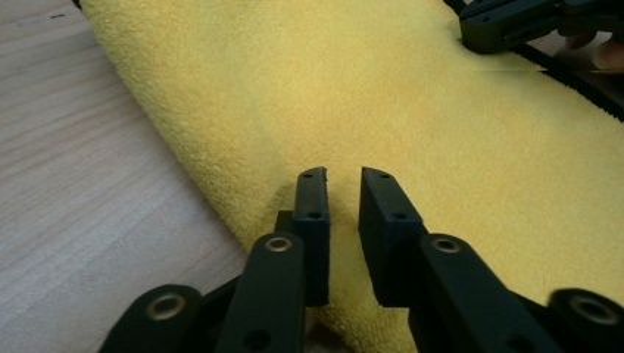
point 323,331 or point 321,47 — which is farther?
point 321,47

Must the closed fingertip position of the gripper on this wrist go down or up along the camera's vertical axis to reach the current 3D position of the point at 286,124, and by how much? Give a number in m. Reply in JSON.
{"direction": "up", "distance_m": 0.026}

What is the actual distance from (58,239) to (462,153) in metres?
0.144

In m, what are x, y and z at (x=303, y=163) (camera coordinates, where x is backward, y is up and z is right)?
(-0.105, 0.004, -0.003)

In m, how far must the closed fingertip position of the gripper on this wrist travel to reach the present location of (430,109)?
0.062

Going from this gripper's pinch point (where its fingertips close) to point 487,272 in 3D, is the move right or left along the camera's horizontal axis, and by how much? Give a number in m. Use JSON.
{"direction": "right", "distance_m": 0.023}

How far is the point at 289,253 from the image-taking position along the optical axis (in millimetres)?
64

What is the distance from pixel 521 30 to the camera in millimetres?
159

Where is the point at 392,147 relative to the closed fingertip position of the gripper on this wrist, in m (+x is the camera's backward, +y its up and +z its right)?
(-0.007, 0.018, 0.020)

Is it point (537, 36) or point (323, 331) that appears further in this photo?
point (537, 36)

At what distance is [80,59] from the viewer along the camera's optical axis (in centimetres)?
12.8

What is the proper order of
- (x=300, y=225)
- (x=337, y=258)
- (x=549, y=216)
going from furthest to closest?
1. (x=549, y=216)
2. (x=337, y=258)
3. (x=300, y=225)

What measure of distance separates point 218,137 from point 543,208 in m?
0.122

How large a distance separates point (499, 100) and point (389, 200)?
0.118 metres

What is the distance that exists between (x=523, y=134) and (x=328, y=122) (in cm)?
9.5

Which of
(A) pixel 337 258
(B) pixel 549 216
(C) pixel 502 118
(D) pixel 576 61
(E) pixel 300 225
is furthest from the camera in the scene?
(D) pixel 576 61

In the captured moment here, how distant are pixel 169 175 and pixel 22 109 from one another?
0.188 feet

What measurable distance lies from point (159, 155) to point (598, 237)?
16.6 cm

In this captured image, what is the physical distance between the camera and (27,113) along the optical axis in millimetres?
113

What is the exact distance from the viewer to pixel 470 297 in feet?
0.174

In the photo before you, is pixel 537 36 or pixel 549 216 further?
pixel 537 36

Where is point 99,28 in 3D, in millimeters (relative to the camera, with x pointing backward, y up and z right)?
(-96, 45, -65)

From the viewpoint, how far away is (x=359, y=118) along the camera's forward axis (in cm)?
12.4

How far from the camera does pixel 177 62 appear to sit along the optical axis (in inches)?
4.01

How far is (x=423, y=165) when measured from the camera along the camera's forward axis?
0.119 m

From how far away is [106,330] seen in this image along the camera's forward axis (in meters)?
0.089

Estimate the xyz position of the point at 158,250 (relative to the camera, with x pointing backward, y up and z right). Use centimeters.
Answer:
(-10.1, -2.4, -4.9)
